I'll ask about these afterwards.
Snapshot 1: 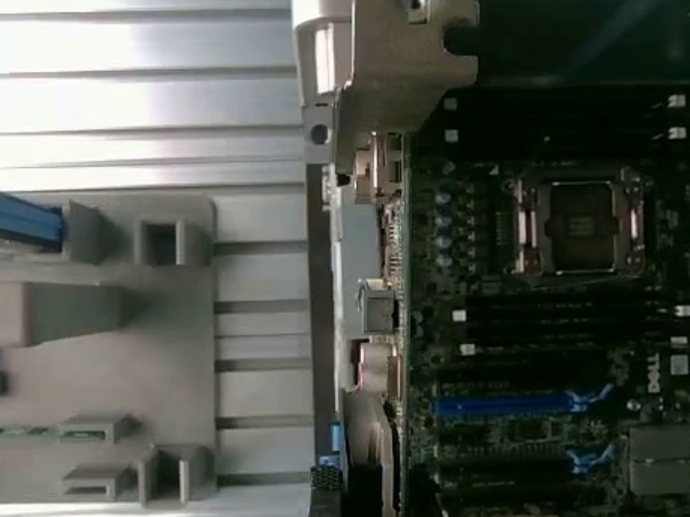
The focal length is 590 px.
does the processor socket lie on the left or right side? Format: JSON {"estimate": "right"}
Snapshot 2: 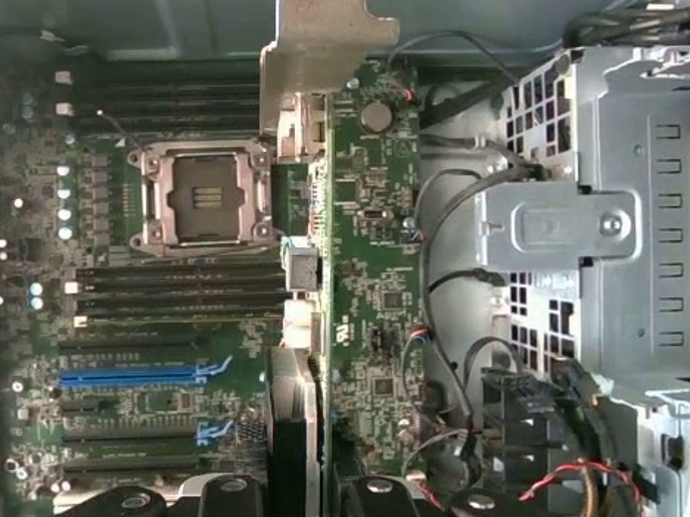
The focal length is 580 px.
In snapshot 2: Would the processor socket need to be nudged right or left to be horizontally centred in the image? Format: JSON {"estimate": "right"}
